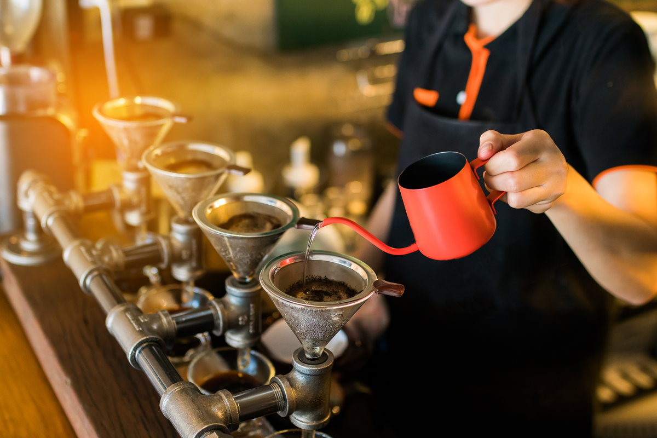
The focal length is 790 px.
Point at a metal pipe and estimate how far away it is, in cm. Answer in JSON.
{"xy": [157, 368], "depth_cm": 80.9}
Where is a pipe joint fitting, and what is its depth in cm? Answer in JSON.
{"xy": [306, 392], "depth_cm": 78.0}
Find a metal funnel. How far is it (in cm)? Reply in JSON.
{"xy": [316, 312], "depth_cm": 70.8}
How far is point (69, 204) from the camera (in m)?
1.11
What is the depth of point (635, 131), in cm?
98.8
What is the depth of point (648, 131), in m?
0.99
